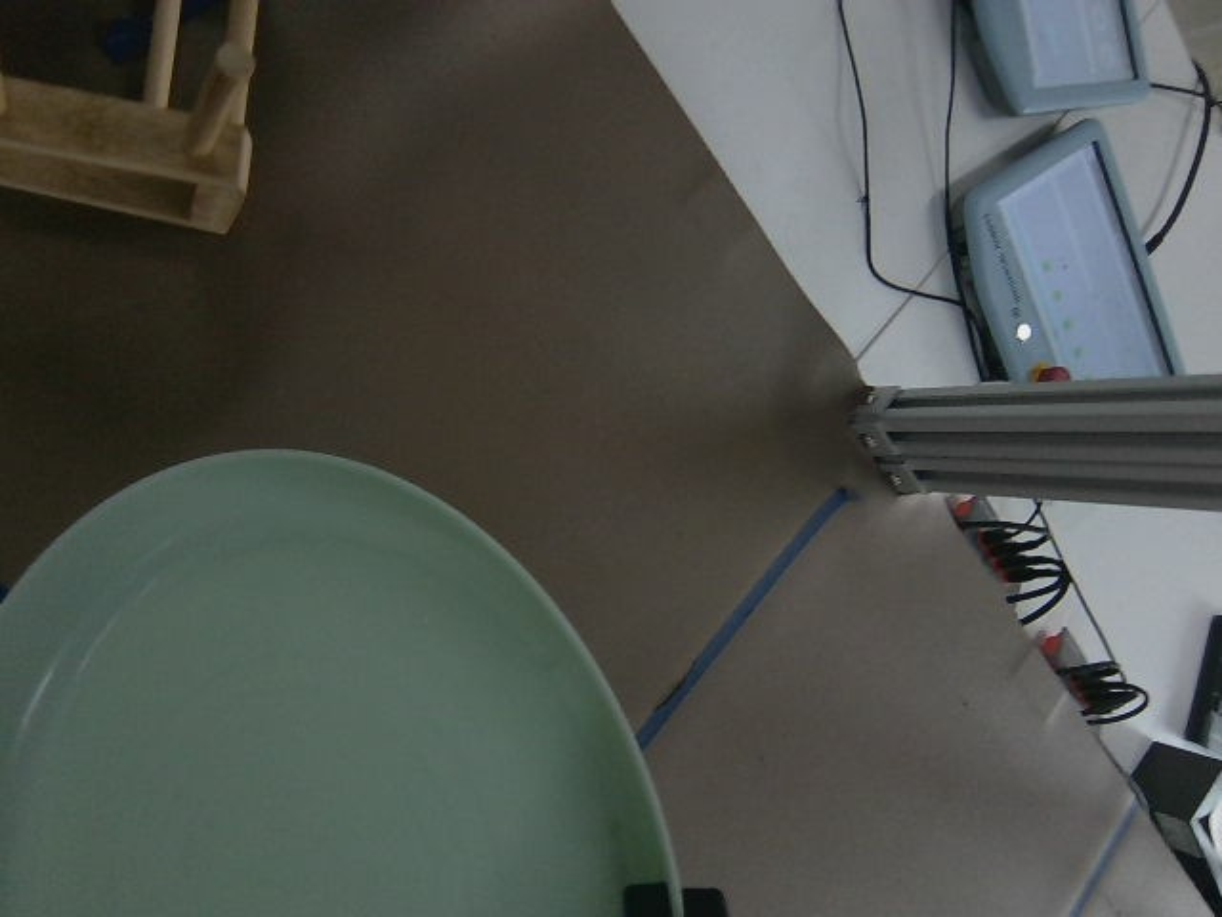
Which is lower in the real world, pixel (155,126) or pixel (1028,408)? Pixel (155,126)
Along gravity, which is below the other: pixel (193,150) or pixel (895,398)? Pixel (895,398)
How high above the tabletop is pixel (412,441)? 0.0 cm
